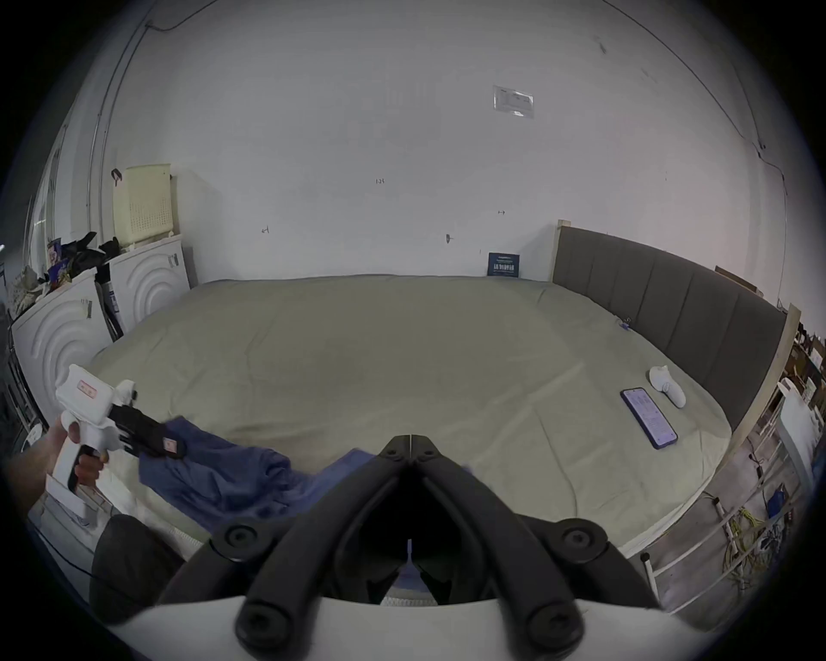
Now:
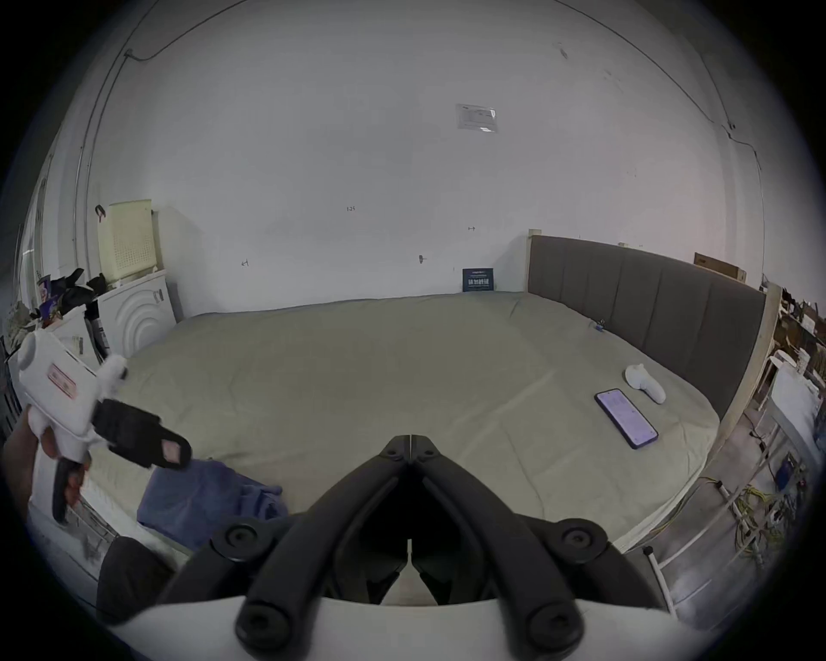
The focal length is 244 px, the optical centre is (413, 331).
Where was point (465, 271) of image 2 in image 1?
[491, 255]
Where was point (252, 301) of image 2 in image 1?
[270, 269]
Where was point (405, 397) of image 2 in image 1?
[435, 376]
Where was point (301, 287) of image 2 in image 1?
[322, 258]
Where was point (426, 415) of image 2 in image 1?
[458, 396]
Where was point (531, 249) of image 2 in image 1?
[560, 240]
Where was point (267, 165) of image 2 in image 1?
[294, 133]
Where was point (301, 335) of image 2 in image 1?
[322, 306]
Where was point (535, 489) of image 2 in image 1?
[567, 480]
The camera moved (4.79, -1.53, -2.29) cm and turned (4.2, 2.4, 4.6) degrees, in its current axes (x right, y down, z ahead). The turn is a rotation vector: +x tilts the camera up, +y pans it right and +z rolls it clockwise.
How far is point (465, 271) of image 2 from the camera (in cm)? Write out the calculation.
Match in image 1: (491, 255)
Lens distortion: small
With the camera's turn undone = (491, 255) rotated by (-4.2, -2.4, -4.6) degrees = (473, 270)
Parallax in x = 473 - 465 = 8 px, too small to triangulate
Depth by eye ≈ 124.8 cm
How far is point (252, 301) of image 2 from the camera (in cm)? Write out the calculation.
Match in image 1: (270, 269)
Lens distortion: too large to triangulate
Depth by eye ≈ 119.3 cm
